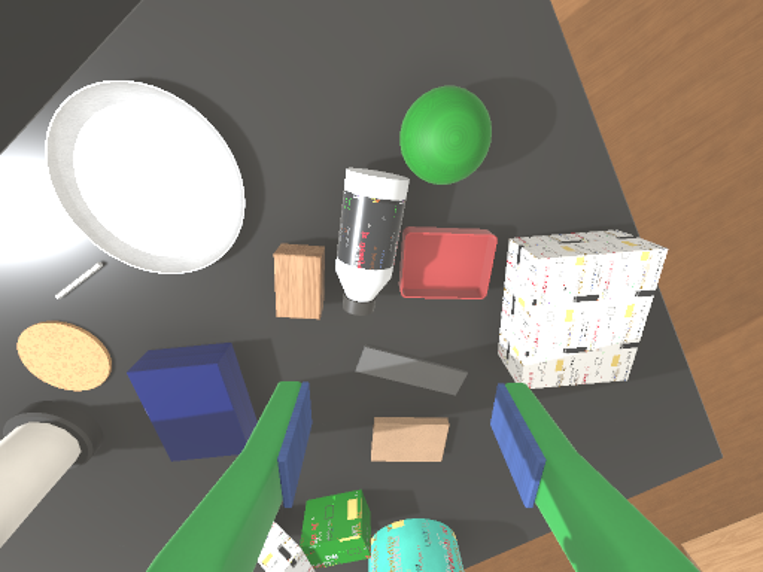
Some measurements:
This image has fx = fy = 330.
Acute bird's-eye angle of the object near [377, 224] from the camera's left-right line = 81°
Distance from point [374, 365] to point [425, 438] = 123mm
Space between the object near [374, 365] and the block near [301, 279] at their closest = 65mm
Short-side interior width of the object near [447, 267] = 61mm
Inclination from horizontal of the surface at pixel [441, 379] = 0°
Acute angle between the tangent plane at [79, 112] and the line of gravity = 59°
